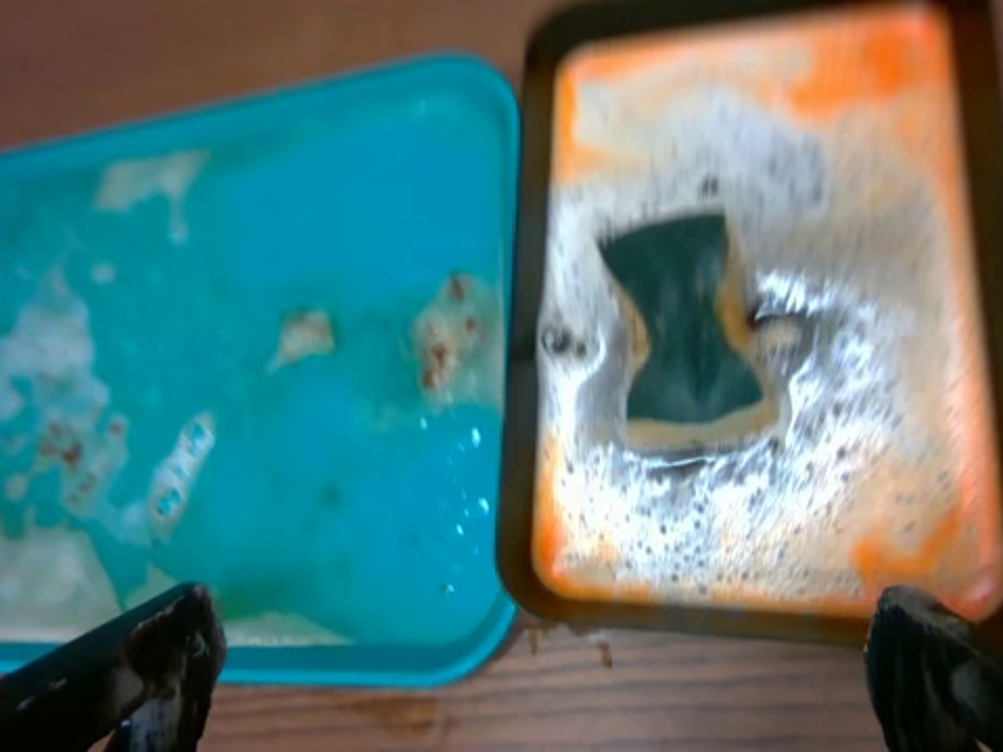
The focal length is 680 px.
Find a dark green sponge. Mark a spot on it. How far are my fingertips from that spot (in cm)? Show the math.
Where the fingertips would meet: at (537, 622), depth ≈ 9.5 cm
Dark green sponge: at (682, 314), depth ≈ 26.8 cm
Ahead = object depth − fingertip depth = 26.8 − 9.5 = 17.3 cm
Right of the fingertips ≈ 5.7 cm
Down from the fingertips ≈ -5.8 cm
Straight-line distance = √(ahead² + right² + down²) = √(17.3² + 5.7² + (-5.8)²) = 19.1 cm
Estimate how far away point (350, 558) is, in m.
0.313
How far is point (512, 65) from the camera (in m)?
0.361
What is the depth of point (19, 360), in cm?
40.0
